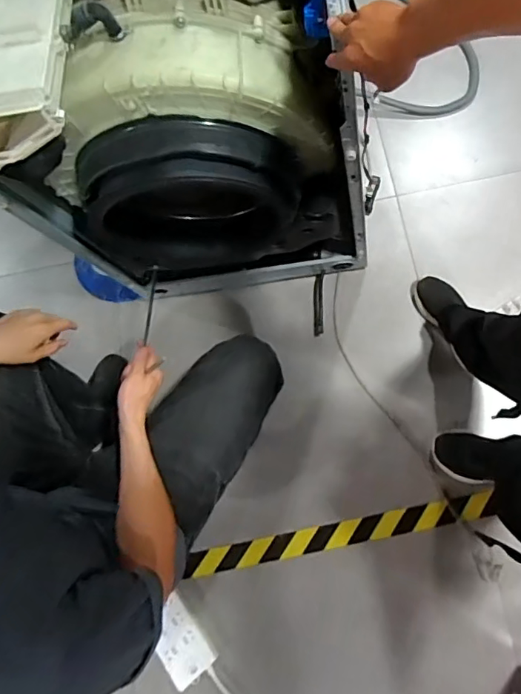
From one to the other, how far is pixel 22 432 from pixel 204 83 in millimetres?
628

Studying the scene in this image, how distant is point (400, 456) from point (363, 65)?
3.088 ft

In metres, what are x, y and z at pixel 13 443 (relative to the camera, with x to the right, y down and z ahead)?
(-0.375, 0.134, 0.909)

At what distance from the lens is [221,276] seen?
4.147 ft

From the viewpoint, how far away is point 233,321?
1331 millimetres

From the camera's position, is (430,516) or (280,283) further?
(280,283)

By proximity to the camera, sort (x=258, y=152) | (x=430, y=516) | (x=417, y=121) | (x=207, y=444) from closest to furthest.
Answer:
1. (x=258, y=152)
2. (x=207, y=444)
3. (x=430, y=516)
4. (x=417, y=121)

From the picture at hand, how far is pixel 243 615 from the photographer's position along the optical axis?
1225 millimetres

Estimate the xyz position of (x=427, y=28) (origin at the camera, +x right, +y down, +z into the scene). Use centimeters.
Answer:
(14.1, -27.2, 37.2)

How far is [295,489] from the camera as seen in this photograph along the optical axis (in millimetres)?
1247

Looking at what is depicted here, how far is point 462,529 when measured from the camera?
1.143 m

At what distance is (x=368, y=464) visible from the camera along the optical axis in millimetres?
1224

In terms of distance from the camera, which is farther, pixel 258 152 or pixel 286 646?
pixel 286 646

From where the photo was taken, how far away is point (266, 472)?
1259mm

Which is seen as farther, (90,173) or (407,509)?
(407,509)

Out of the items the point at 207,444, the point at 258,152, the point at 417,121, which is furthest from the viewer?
the point at 417,121

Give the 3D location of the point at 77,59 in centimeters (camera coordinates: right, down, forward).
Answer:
(-25.2, -40.5, 68.8)

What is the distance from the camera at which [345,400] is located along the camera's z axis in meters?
1.247

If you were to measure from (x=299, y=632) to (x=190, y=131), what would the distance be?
41.54 inches

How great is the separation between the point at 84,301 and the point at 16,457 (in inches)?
22.22

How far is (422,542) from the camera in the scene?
3.791 ft

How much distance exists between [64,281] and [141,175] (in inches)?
32.03

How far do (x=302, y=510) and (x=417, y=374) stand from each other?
40.7cm
